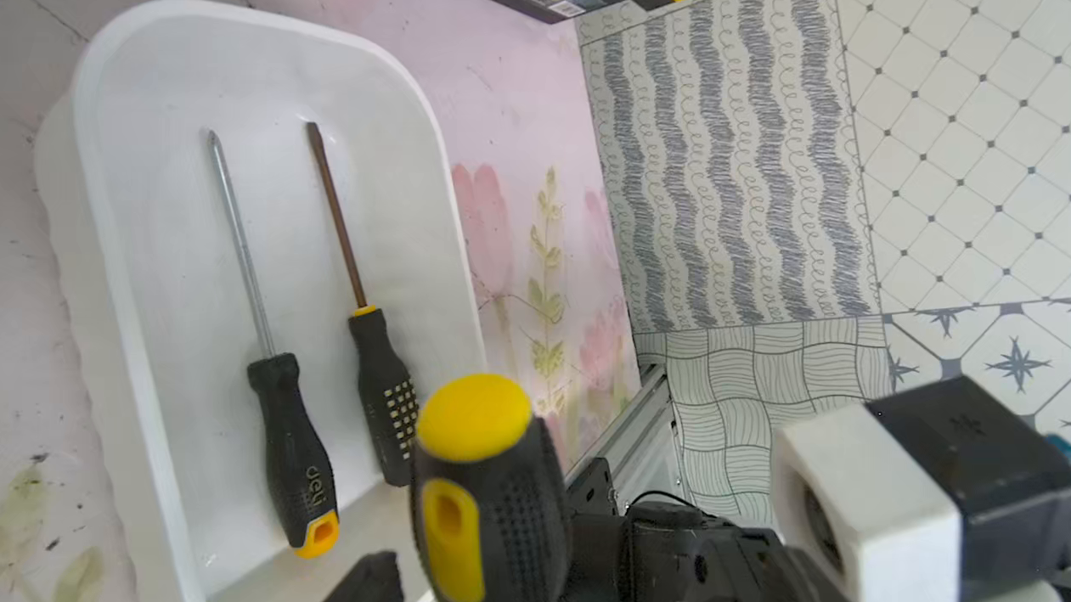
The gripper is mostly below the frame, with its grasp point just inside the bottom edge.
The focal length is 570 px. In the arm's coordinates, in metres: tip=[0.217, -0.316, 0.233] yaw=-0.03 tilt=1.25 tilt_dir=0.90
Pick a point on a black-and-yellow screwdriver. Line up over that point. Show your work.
Black-and-yellow screwdriver: at (487, 481)
Where the gripper would land: (24, 551)
Offset right in the picture ≈ -0.023 m, ignoring height (the point only appears right of the landing spot because of the viewpoint)
Offset up in the picture ≈ 0.014 m
Picture right, in the arm's axes = (cos(yaw), sin(yaw)) = (cos(-0.03), sin(-0.03)) = (1.000, -0.030)
Picture up, in the arm's axes = (-sin(yaw), cos(yaw)) = (0.030, 1.000)
Move = offset right * picture right + offset up * picture up = -0.023 * (1.000, -0.030) + 0.014 * (0.030, 1.000) = (-0.023, 0.015) m
New position = tip + move = (0.217, -0.316) + (-0.023, 0.015) = (0.194, -0.301) m
Distance to move = sqrt((-0.023)^2 + 0.015^2) = 0.027 m
Lined up before the move (within 0.02 m)? 0.027 >= 0.02, so no
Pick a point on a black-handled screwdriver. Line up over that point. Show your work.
Black-handled screwdriver: at (295, 456)
Where the gripper would land: (24, 551)
Offset right in the picture ≈ 0.079 m
Offset up in the picture ≈ 0.034 m
Picture right, in the arm's axes = (cos(yaw), sin(yaw)) = (cos(-0.03), sin(-0.03)) = (1.000, -0.030)
Picture up, in the arm's axes = (-sin(yaw), cos(yaw)) = (0.030, 1.000)
Move = offset right * picture right + offset up * picture up = 0.079 * (1.000, -0.030) + 0.034 * (0.030, 1.000) = (0.080, 0.032) m
New position = tip + move = (0.217, -0.316) + (0.080, 0.032) = (0.297, -0.284) m
Distance to move = sqrt(0.080^2 + 0.032^2) = 0.086 m
Lined up before the move (within 0.02 m)? 0.086 >= 0.02, so no
